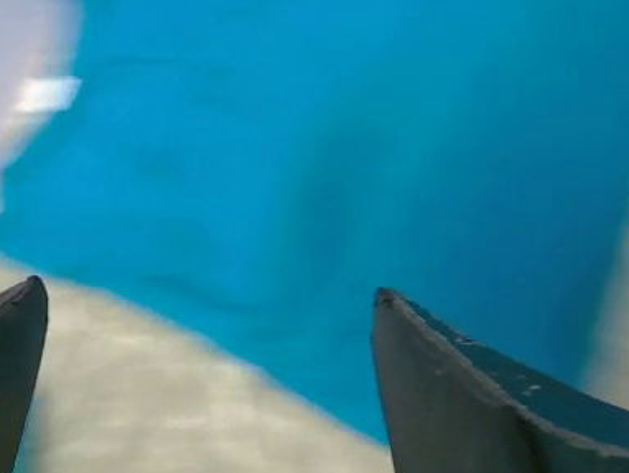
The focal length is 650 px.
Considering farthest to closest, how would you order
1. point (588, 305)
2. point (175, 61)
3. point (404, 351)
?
1. point (175, 61)
2. point (588, 305)
3. point (404, 351)

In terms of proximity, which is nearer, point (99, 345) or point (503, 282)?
point (503, 282)

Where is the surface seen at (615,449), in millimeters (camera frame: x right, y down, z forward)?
(28, 20, 64)

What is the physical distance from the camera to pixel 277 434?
1.023 feet

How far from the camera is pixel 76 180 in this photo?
415 millimetres

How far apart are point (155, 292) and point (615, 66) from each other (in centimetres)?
25.0

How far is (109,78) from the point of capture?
0.420 meters

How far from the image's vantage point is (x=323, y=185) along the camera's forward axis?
323 mm

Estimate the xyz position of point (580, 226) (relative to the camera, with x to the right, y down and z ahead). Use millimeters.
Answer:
(104, -4, 269)

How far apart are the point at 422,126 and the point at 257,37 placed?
0.378 ft

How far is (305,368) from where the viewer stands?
0.308m

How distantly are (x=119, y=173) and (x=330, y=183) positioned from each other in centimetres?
15.0

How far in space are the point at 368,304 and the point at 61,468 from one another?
0.711 ft

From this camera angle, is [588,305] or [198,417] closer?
[588,305]

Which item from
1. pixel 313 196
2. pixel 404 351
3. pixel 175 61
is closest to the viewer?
pixel 404 351

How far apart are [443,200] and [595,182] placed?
60 millimetres

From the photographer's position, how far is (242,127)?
13.83 inches

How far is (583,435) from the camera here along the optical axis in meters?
0.073

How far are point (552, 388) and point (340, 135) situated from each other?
24.2 centimetres

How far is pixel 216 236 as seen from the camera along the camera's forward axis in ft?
1.137

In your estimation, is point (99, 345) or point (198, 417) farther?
point (99, 345)

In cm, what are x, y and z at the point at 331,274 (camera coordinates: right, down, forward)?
(0.8, 1.8, 31.2)

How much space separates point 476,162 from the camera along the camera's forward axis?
293 mm
